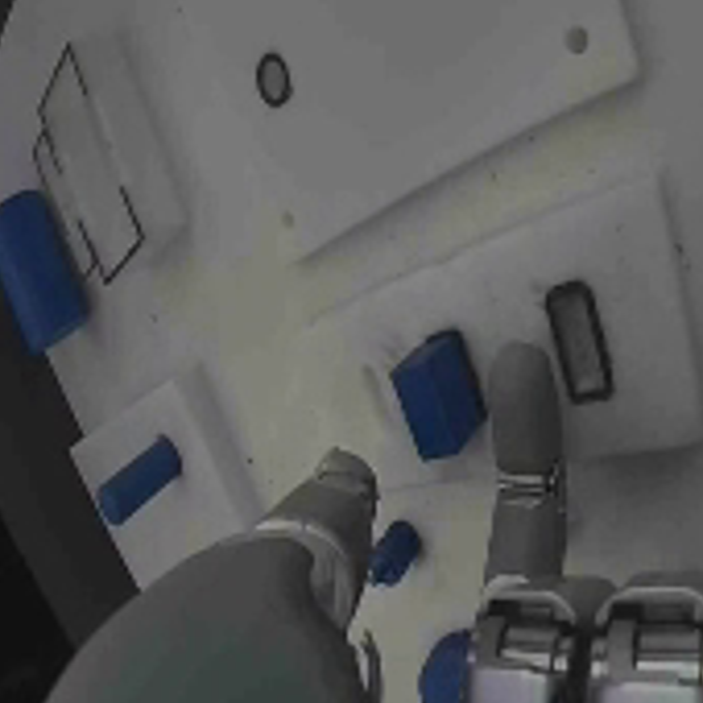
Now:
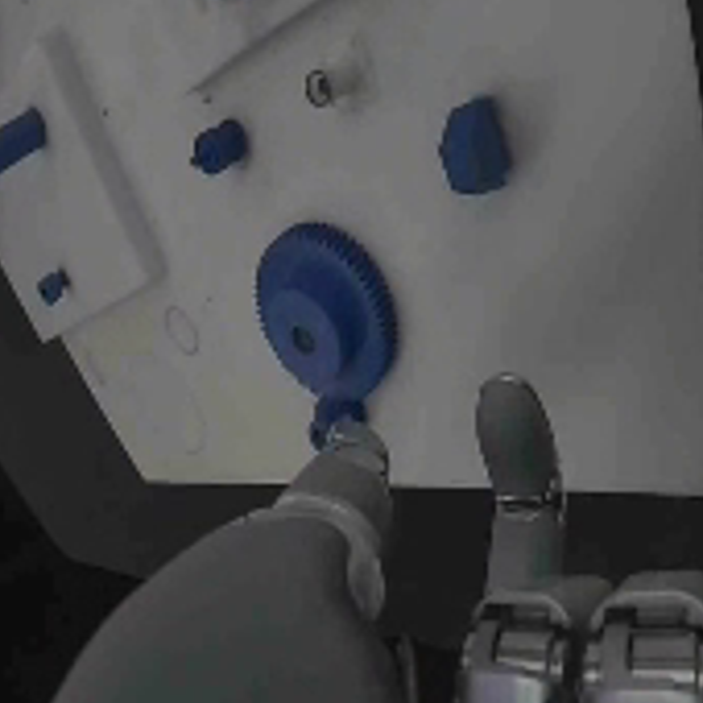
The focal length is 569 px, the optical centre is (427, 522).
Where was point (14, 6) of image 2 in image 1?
[139, 316]
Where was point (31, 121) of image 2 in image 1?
[163, 454]
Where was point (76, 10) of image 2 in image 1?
[218, 352]
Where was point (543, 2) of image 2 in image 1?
out of view
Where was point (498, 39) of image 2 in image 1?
out of view
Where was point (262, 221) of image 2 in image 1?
[432, 616]
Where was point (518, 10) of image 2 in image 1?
out of view
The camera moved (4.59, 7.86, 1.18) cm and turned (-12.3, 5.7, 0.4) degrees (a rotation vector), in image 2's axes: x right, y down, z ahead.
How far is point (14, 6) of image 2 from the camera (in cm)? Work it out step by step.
In image 1: (139, 316)
Lens distortion: too large to triangulate
Depth ≈ 18.4 cm
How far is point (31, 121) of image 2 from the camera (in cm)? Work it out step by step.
In image 1: (163, 454)
Lens distortion: too large to triangulate
Depth ≈ 20.0 cm
